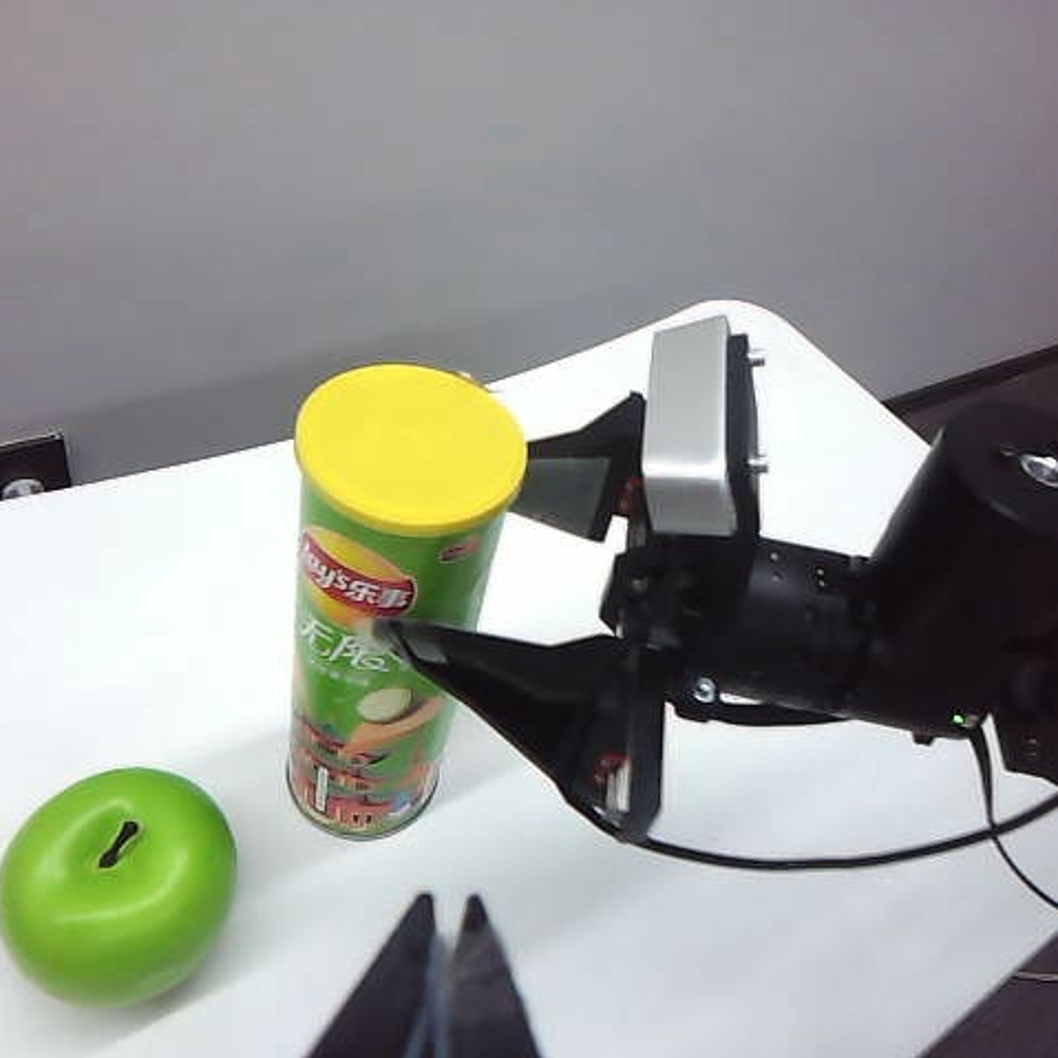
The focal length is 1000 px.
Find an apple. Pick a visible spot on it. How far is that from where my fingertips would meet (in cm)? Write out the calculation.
Where the fingertips would meet: pixel (444, 934), depth: about 9.5 cm
Apple: pixel (113, 889), depth: about 33.6 cm
Ahead = object depth - fingertip depth = 33.6 - 9.5 = 24.1 cm
Right of the fingertips: about -13.4 cm
Down from the fingertips: about 8.1 cm
Straight-line distance = sqrt(ahead^2 + right^2 + down^2) = sqrt(24.1^2 + (-13.4)^2 + 8.1^2) = 28.7 cm
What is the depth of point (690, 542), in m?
0.286
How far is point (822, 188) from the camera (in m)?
1.284
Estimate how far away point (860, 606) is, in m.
0.314
